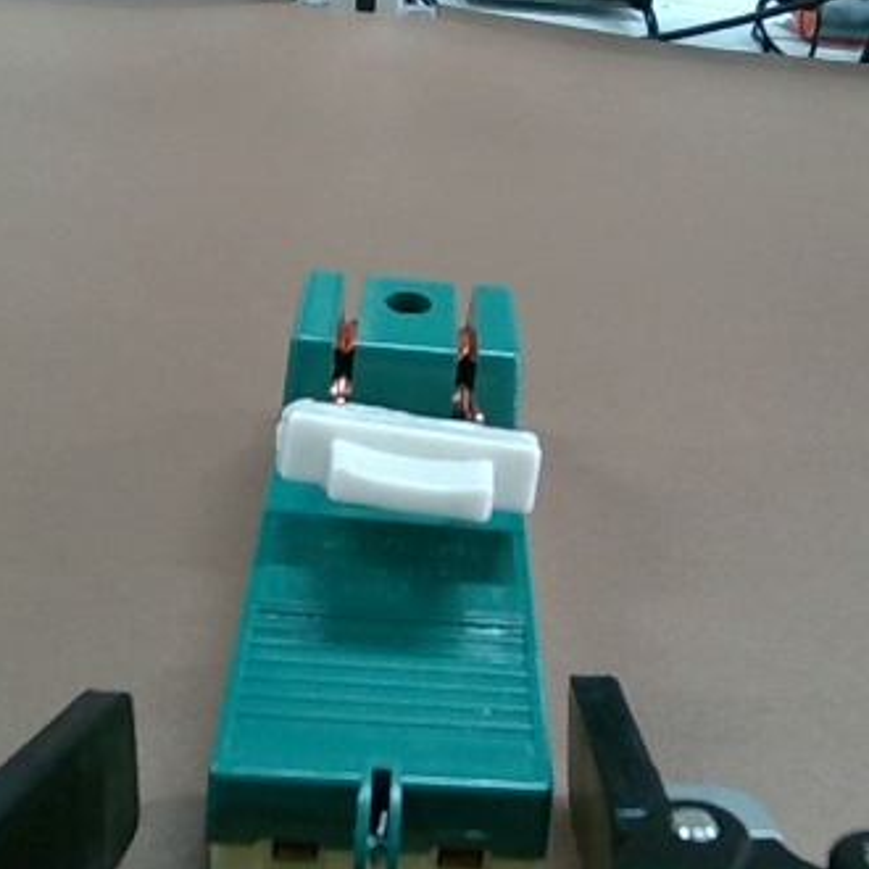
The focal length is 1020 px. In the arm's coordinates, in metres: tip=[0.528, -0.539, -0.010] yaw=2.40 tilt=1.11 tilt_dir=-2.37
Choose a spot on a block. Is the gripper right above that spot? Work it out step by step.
Block: at (385, 612)
Going straight down, the gripper lands at: (352, 721)
Error right in the image ≈ 0.003 m
Error up in the image ≈ -0.007 m (measured parallel to the ground, though from here the point appears above the landing spot)
Image right, in the arm's axes = (cos(yaw), sin(yaw)) = (cos(2.40), sin(2.40)) = (-0.737, 0.675)
Image up, in the arm's axes = (-sin(yaw), cos(yaw)) = (-0.675, -0.737)
Move = error right · image right + error up · image up = 0.003 · (-0.737, 0.675) + (-0.007) · (-0.675, -0.737) = (0.003, 0.007) m
New position = tip + move = (0.528, -0.539) + (0.003, 0.007) = (0.531, -0.532) m
Distance to move = √(0.003² + 0.007²) = 0.008 m
Lined up (within 0.02 m)? 0.008 < 0.02, so yes
